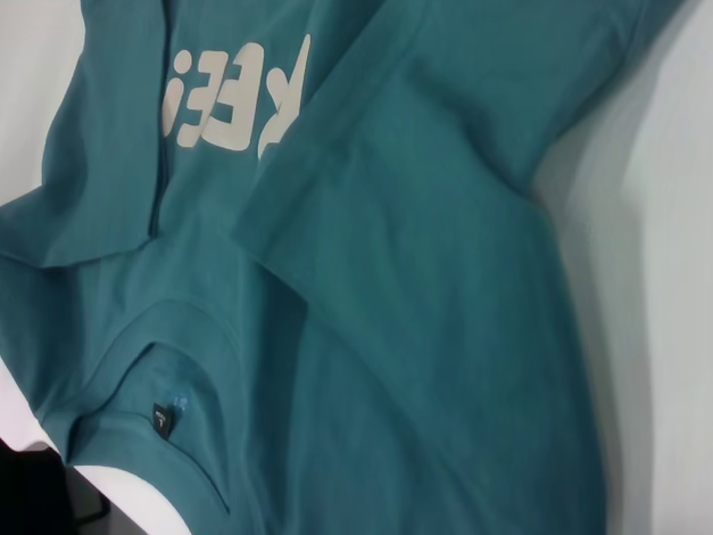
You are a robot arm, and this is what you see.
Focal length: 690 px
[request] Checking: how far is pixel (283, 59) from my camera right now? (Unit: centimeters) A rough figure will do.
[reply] 33
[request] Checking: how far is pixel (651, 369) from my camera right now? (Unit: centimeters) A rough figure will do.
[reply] 20
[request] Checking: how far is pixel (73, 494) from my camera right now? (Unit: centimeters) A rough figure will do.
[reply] 83
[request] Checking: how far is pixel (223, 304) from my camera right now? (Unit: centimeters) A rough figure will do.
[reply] 34
